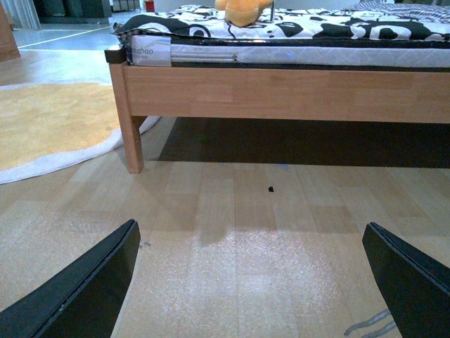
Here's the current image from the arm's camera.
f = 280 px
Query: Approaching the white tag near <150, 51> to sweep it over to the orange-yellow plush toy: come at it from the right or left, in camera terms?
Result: Left
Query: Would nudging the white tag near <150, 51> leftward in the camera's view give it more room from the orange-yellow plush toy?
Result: Yes
